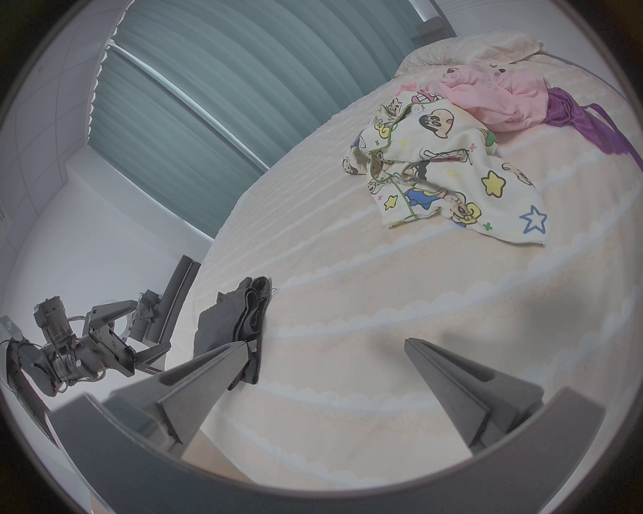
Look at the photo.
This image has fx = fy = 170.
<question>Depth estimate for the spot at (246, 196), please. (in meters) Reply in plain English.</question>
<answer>About 1.208 m from the camera.</answer>
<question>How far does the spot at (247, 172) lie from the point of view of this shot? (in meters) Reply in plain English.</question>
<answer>The spot at (247, 172) sits about 1.574 m away.</answer>
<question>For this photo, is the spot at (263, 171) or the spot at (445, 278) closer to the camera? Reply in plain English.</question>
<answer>The nearer one is the spot at (445, 278).</answer>
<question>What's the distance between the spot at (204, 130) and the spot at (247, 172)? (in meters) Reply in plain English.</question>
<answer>About 0.600 m apart.</answer>
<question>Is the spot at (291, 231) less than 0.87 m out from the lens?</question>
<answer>Yes</answer>
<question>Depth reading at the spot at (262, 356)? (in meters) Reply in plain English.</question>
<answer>Looks like 0.232 m.</answer>
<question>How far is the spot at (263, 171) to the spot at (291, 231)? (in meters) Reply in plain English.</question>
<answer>~1.508 m</answer>
